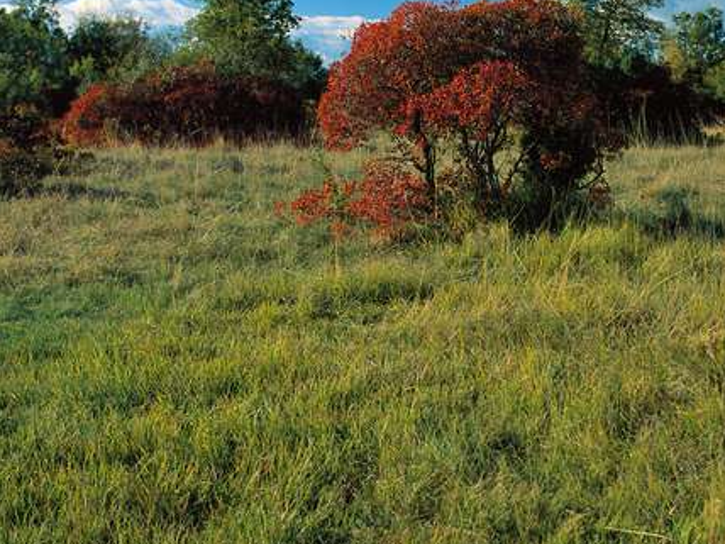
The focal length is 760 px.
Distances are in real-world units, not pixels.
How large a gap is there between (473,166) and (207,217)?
11.3 feet

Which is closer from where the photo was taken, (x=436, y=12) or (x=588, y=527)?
(x=588, y=527)

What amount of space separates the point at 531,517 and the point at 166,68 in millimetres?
21030

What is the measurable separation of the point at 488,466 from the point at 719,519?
92cm

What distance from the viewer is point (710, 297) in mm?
5003

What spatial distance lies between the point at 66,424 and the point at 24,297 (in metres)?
3.12

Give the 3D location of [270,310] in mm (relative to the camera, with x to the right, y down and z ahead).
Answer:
(-665, 277, 5554)

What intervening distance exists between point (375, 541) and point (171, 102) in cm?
1718

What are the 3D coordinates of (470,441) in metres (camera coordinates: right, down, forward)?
(0.48, 0.76, 3.44)

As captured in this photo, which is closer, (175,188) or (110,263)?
(110,263)

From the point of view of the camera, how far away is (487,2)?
7.93m

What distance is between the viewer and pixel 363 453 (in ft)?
11.2

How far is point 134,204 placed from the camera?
33.3 feet

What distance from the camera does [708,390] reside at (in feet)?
12.5

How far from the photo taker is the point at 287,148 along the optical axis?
1611 cm

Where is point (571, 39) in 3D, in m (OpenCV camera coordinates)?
(2.28, -2.53, 8.10)

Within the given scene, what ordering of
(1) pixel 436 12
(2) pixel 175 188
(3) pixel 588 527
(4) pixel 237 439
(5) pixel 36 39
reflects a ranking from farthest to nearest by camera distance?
(5) pixel 36 39 > (2) pixel 175 188 > (1) pixel 436 12 > (4) pixel 237 439 > (3) pixel 588 527

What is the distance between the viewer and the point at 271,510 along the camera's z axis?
294cm

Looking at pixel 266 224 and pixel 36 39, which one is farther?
pixel 36 39

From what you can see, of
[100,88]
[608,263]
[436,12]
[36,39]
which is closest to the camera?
[608,263]

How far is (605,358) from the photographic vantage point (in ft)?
14.0

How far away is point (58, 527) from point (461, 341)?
2.57 m

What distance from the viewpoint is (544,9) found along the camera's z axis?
8.01 meters
